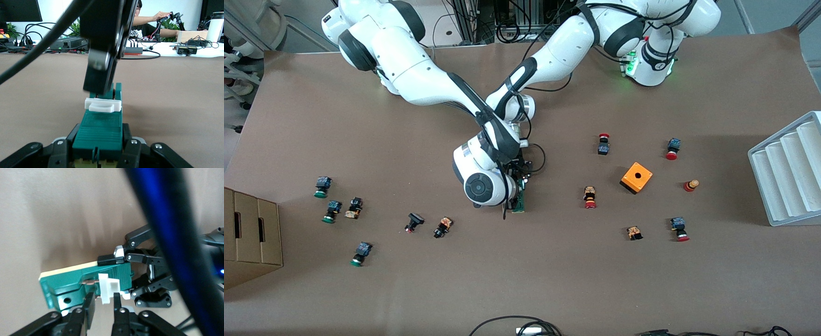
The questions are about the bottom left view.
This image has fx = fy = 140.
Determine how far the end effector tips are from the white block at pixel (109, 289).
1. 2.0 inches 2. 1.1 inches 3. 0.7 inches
3
